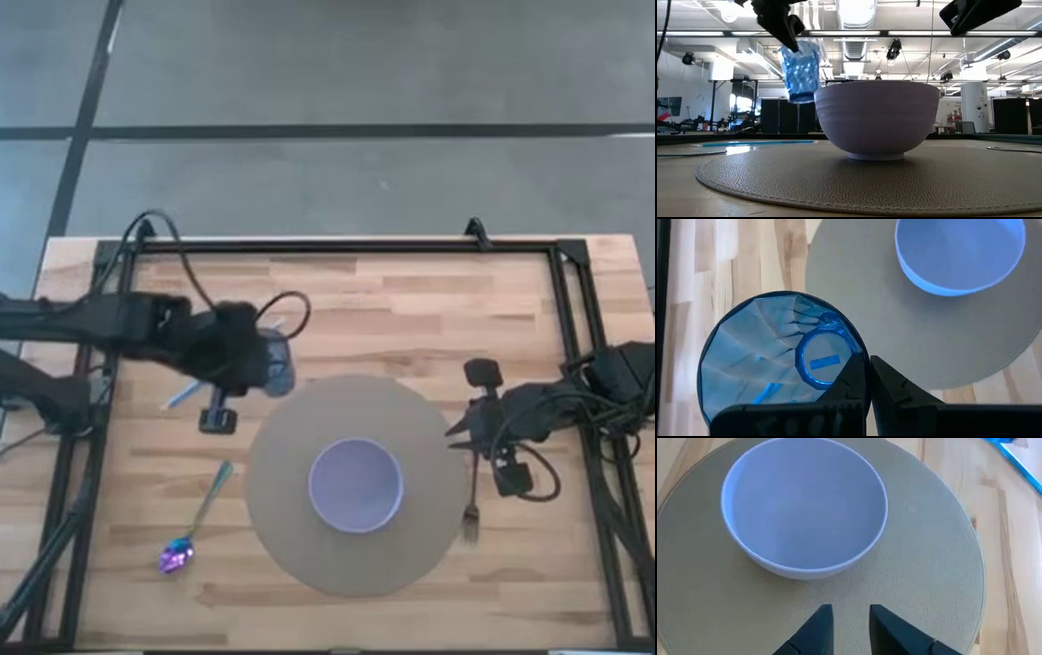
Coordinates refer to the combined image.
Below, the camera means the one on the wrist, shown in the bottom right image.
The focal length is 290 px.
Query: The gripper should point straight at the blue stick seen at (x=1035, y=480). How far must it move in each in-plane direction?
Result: Before approaching the blue stick seen at (x=1035, y=480), the arm must first move 0.279 m to the right and 0.033 m up.
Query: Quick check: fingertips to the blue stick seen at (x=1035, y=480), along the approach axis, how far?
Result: The axial distance from the jaws to the blue stick seen at (x=1035, y=480) is 0.324 m.
